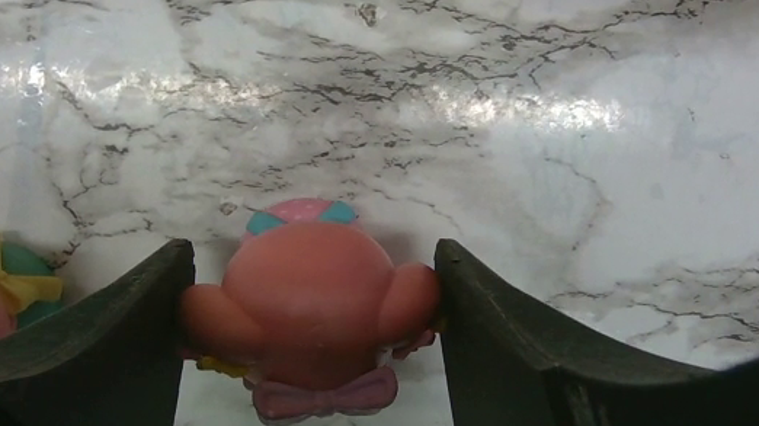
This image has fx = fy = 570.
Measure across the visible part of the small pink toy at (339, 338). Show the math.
Real size ≈ 4.9 cm
Endpoints: (238, 251), (398, 389)
Size in pixels = √((398 - 238)² + (389 - 251)²) = 211 px
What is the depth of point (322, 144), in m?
0.168
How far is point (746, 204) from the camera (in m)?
0.167
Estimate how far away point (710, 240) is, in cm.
16.8
